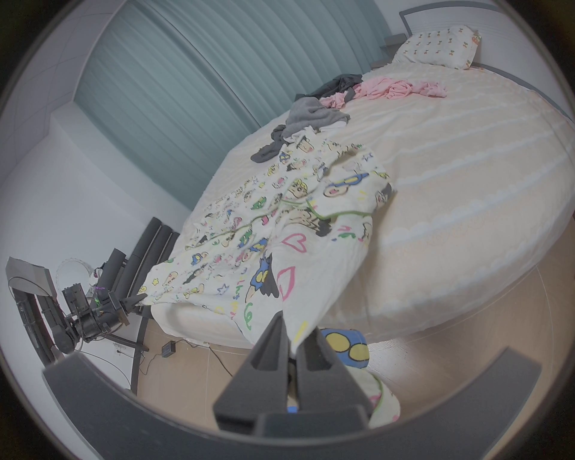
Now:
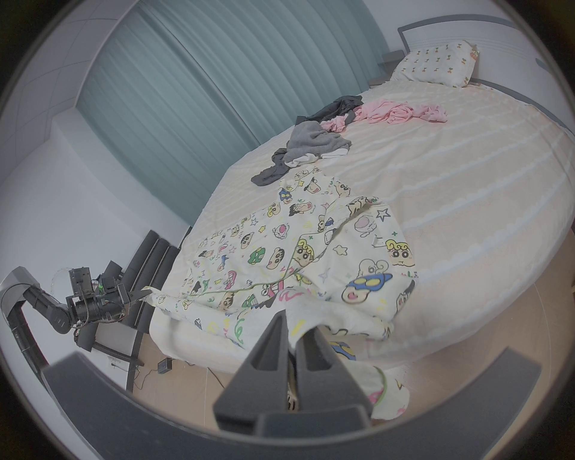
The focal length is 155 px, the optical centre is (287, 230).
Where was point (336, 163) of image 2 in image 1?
[334, 134]
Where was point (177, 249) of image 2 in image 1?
[179, 234]
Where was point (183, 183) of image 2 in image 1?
[184, 169]
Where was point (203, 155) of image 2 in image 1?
[204, 140]
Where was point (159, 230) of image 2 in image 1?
[161, 217]
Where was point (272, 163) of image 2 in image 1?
[271, 141]
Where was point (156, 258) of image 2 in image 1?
[159, 243]
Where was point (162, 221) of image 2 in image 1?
[164, 207]
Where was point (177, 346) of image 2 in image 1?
[175, 320]
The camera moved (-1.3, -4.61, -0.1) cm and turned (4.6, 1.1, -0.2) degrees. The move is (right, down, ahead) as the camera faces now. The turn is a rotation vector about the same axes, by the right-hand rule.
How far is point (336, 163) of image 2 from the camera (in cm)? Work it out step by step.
In image 1: (334, 134)
Lens distortion: too large to triangulate
Depth by eye ≈ 41.2 cm
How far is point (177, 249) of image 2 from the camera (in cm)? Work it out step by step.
In image 1: (179, 234)
Lens distortion: too large to triangulate
Depth by eye ≈ 196.0 cm
